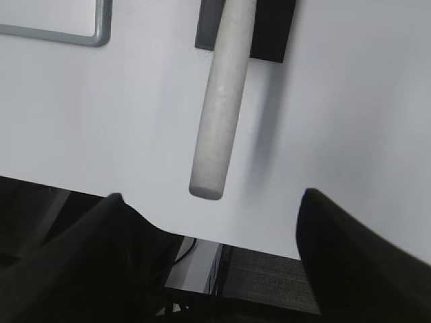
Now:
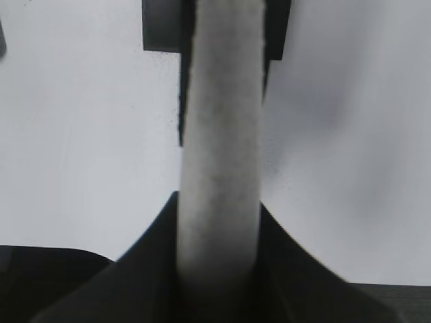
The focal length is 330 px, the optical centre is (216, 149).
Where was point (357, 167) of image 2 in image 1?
[334, 152]
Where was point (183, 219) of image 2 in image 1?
moved
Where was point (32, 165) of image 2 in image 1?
[101, 128]
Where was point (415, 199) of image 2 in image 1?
[383, 186]
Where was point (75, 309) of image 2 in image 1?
on the gripper
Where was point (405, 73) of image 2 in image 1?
[364, 80]
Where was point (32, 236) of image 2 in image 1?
[85, 188]
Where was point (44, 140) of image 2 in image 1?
[114, 108]
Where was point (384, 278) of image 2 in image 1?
hidden
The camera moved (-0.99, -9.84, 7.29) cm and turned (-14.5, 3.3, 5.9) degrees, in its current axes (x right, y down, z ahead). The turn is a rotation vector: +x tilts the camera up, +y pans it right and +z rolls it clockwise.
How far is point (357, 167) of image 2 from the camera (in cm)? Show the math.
Match in image 1: (334, 152)
Lens distortion: small
Corrected for the turn = (334, 152) rotated by (14.5, -3.3, -5.9) degrees = (312, 56)
Shift in y = 56 − 167 = -111 px
Pixels from centre = 56 − 149 = -93 px
Depth = (focal length × move down − pixels from centre × move ahead) ÷ shift = (330 × (-9.84) − (-93) × 7.29) ÷ (-111) = (-3247.2 − (-677.97)) ÷ (-111) = -2569.23 ÷ (-111) = 23.1 cm
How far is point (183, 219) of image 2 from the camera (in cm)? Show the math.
Match in image 1: it moved, so can't triangulate
Depth ≈ 8.1 cm
